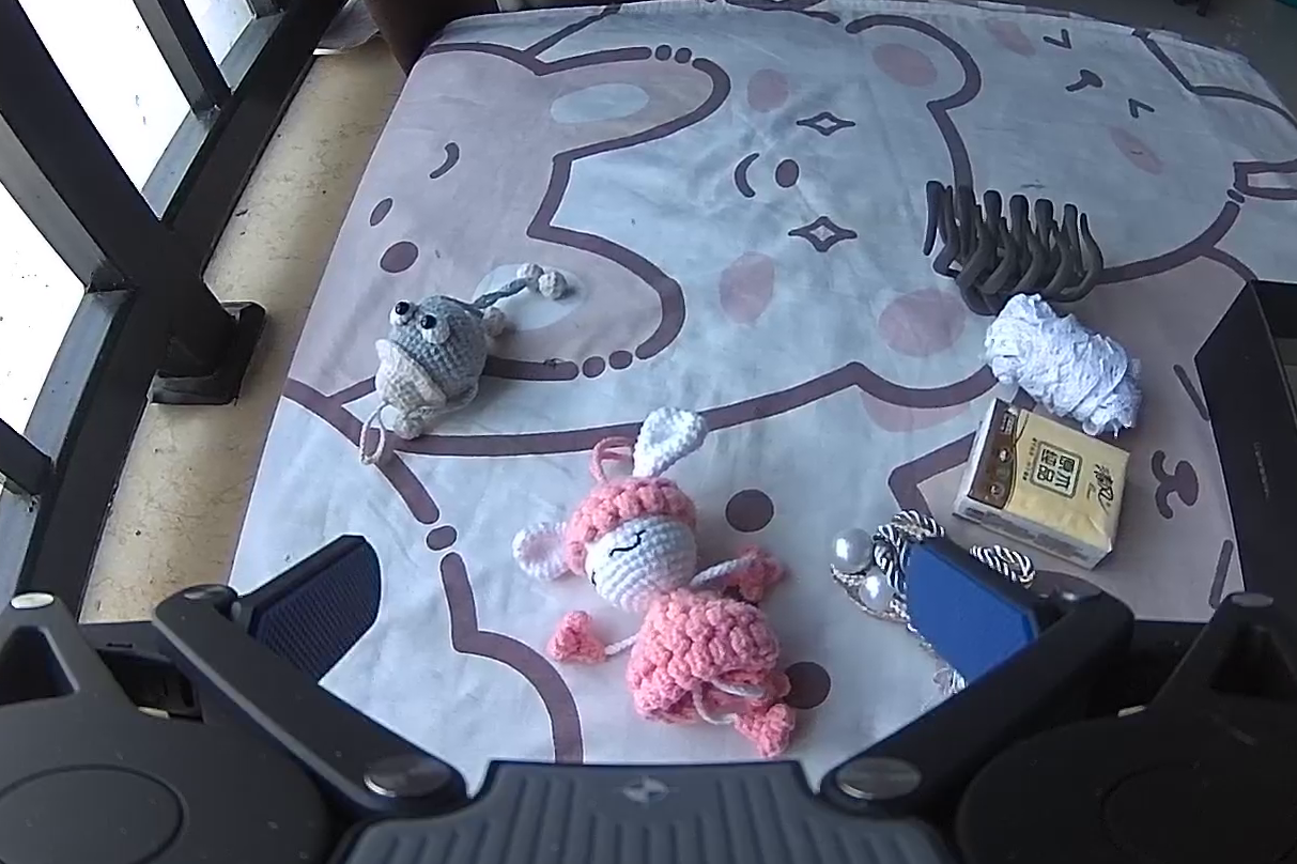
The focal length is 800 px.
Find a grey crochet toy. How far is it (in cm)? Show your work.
Position in the image: (433, 352)
Endpoints: (394, 306), (478, 380)
Size in the image = sqrt((478 - 394)^2 + (380 - 306)^2) = 112 px
True size: about 5.6 cm
Distance from the camera = focal length * true size / size in the image = 800 * 5.6 / 112 = 40.0 cm
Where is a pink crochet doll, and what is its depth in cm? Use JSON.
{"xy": [707, 656], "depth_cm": 27.1}
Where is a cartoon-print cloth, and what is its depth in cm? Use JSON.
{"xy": [719, 168], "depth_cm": 47.9}
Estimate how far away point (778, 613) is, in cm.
32.6
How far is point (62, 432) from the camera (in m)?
0.355
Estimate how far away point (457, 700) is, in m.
0.320
